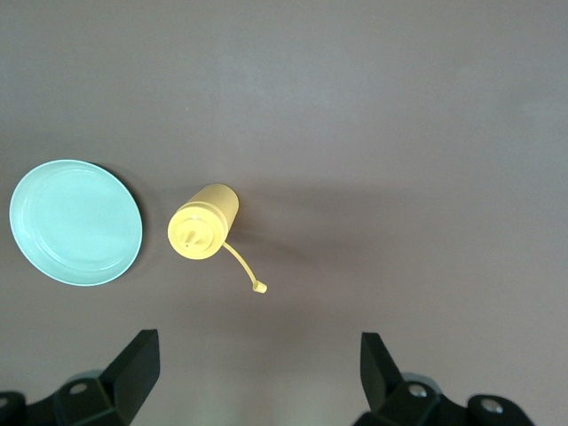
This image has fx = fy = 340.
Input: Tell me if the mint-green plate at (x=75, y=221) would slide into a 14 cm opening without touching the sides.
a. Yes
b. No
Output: b
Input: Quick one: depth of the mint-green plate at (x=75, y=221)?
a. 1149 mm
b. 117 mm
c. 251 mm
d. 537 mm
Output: d
